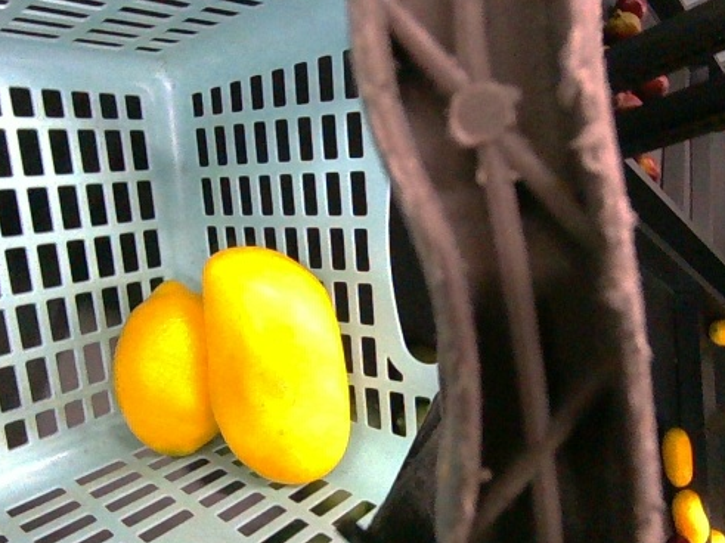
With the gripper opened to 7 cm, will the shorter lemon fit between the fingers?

Yep.

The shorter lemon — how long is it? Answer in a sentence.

I'd put the shorter lemon at 7.9 cm.

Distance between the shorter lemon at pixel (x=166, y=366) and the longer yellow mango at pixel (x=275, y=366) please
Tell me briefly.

About 5.4 cm, straight-line.

